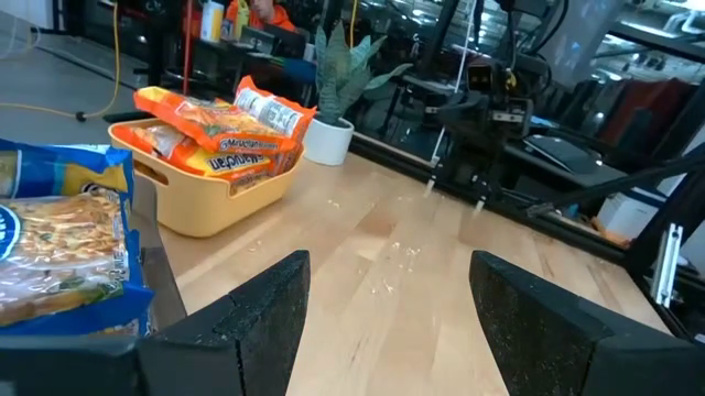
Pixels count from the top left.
Q1. Check whether the yellow-orange bin at (209, 193) sits less than 0.6 meters away from the jaw tips. Reply YES or NO.
A1. YES

